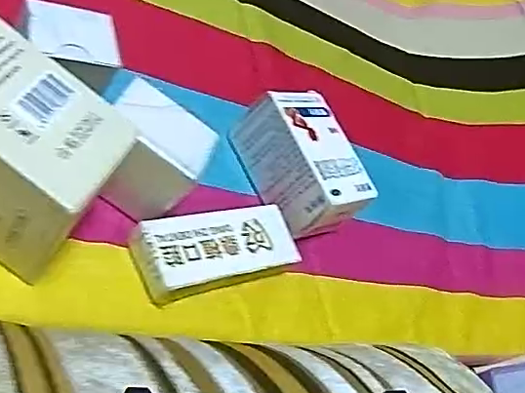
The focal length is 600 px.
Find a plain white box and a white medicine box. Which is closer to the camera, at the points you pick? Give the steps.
Plain white box: at (172, 149), depth: about 23.1 cm
White medicine box: at (297, 154), depth: about 28.8 cm
Depths: 23.1 < 28.8
Answer: plain white box
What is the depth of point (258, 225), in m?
0.28
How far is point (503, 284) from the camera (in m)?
0.43
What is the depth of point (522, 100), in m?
0.55
